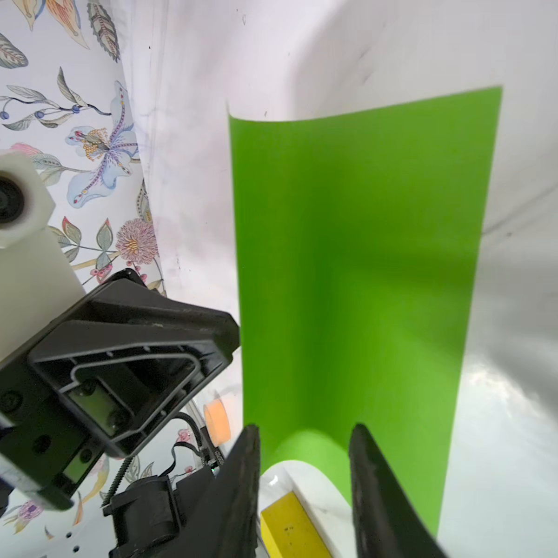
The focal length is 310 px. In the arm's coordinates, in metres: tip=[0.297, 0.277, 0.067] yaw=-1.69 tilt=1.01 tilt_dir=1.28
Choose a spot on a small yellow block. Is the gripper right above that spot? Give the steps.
Small yellow block: at (292, 539)
Going straight down, the gripper lands at: (414, 375)
Error right in the picture ≈ -0.070 m
Error up in the picture ≈ -0.169 m
Picture right, in the arm's axes = (cos(yaw), sin(yaw)) = (cos(-1.69), sin(-1.69)) = (-0.119, -0.993)
Picture up, in the arm's axes = (-sin(yaw), cos(yaw)) = (0.993, -0.119)
Move = error right · picture right + error up · picture up = -0.070 · (-0.119, -0.993) + (-0.169) · (0.993, -0.119) = (-0.159, 0.090) m
Goal = tip + move = (0.297, 0.277) + (-0.159, 0.090) = (0.138, 0.367) m
Distance to move = √((-0.159)² + 0.090²) = 0.183 m
Lined up (within 0.02 m)? 0.183 ≥ 0.02, so no
